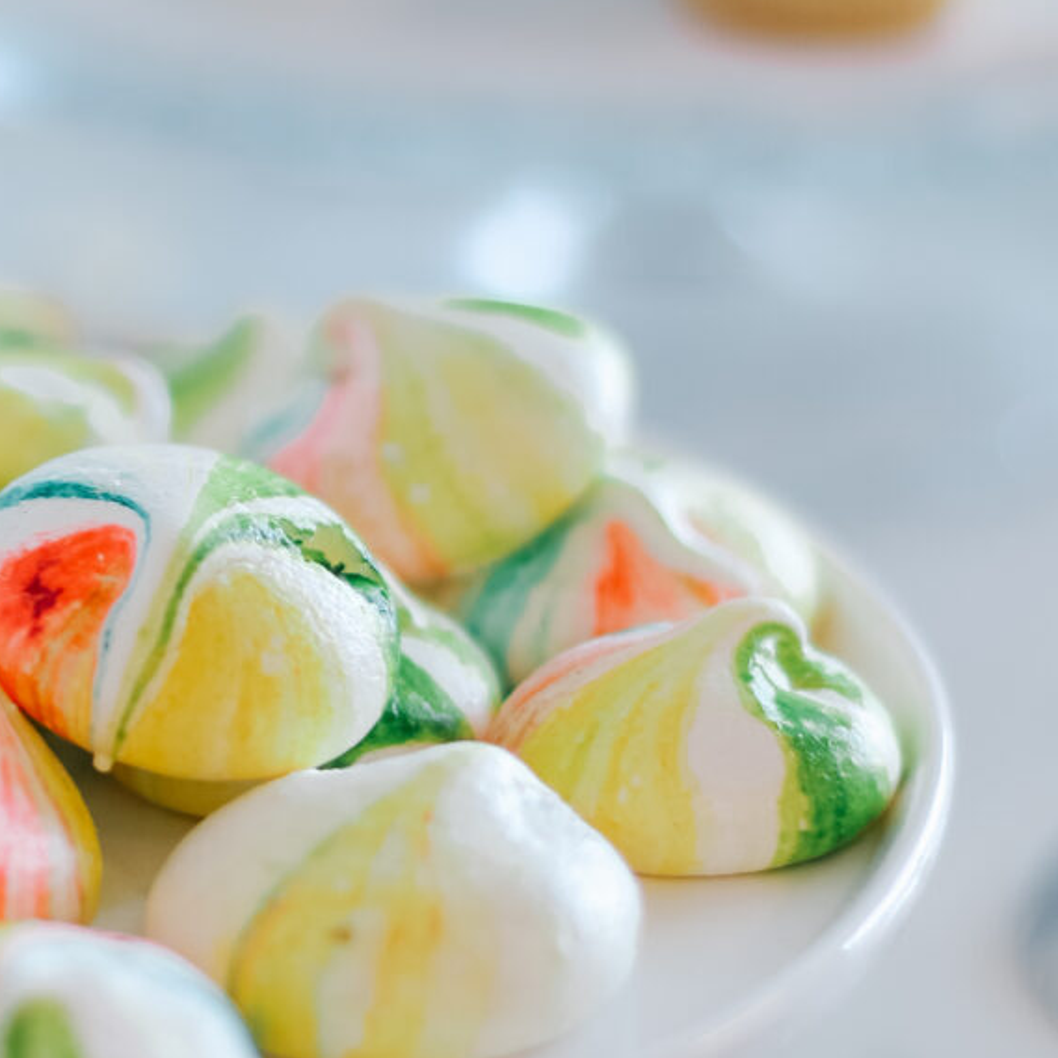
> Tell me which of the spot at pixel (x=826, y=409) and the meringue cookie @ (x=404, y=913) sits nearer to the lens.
The meringue cookie @ (x=404, y=913).
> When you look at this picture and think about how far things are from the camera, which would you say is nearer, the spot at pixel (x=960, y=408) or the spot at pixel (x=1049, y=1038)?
The spot at pixel (x=1049, y=1038).
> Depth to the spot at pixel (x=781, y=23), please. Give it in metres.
0.724 m.
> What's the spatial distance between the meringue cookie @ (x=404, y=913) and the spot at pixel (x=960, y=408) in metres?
0.279 m.
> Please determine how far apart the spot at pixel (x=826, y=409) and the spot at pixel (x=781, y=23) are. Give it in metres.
0.080 m.
